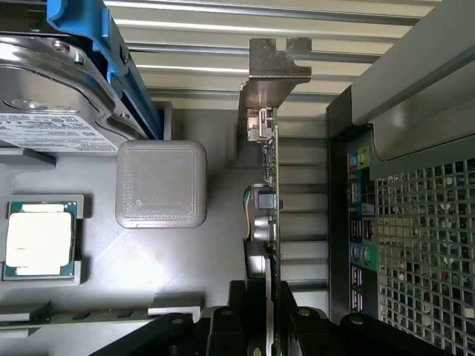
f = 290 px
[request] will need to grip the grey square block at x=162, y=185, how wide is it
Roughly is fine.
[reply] Roughly 3 centimetres.
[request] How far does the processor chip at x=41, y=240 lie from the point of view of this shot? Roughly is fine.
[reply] 20 centimetres, roughly.
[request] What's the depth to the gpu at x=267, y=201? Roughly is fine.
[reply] 13 centimetres, roughly.
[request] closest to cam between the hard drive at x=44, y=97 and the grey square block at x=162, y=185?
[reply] The grey square block, by the look of it.
